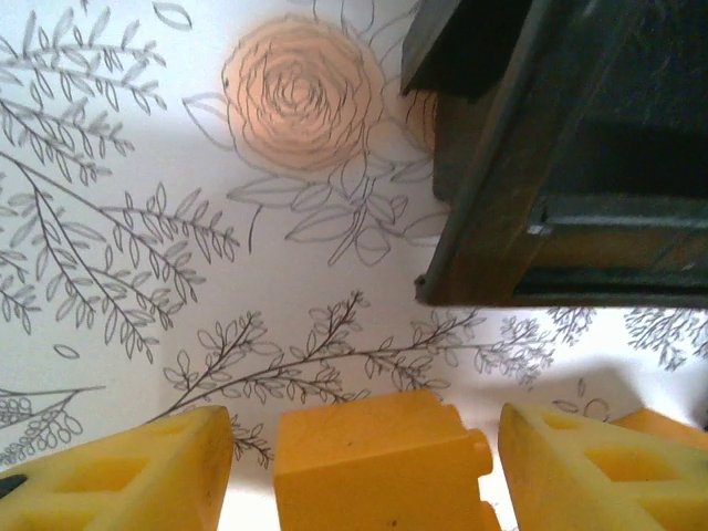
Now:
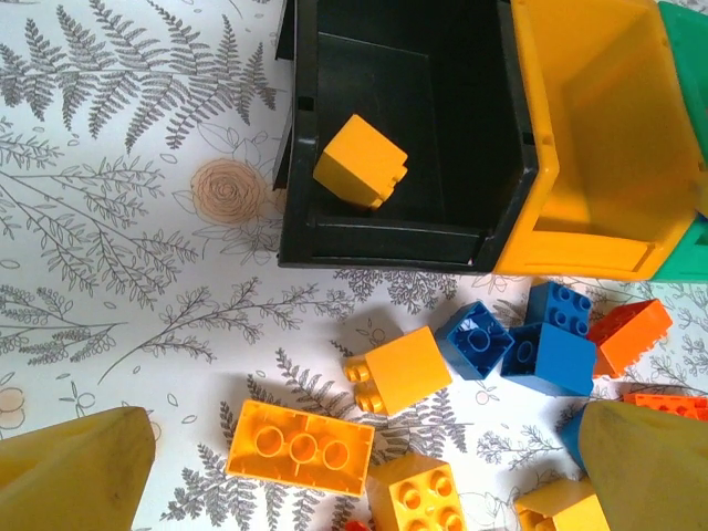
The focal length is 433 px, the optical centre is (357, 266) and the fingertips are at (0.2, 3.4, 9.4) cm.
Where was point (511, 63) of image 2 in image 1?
out of view
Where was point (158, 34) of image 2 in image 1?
out of view
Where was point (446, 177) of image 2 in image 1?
out of view
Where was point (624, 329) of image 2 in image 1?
out of view
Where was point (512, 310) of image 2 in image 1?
out of view
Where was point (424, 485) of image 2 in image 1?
out of view
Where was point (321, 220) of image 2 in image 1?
[565, 210]
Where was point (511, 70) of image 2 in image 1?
out of view
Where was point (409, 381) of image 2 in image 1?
out of view
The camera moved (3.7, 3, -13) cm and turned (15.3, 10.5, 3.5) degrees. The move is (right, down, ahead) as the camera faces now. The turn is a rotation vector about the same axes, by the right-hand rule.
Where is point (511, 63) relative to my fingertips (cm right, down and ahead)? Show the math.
In image 1: out of view, so can't triangulate
Depth ≈ 22.4 cm
Right of the camera ≈ 8.1 cm
Down from the camera ≈ -10.6 cm
Offset = (right, down, depth) − fingertips = (8.1, -10.6, 22.4) − (0.2, 3.4, 9.4) = (7.9, -14.0, 13.0) cm
Would closing now pinch that exact spot? no
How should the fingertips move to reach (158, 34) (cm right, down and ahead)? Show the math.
In image 1: out of view, so can't triangulate
Depth ≈ 25.3 cm
Right of the camera ≈ -11.8 cm
Down from the camera ≈ -13.7 cm
Offset = (right, down, depth) − fingertips = (-11.8, -13.7, 25.3) − (0.2, 3.4, 9.4) = (-12.0, -17.1, 15.9) cm
Would closing now pinch that exact spot? no
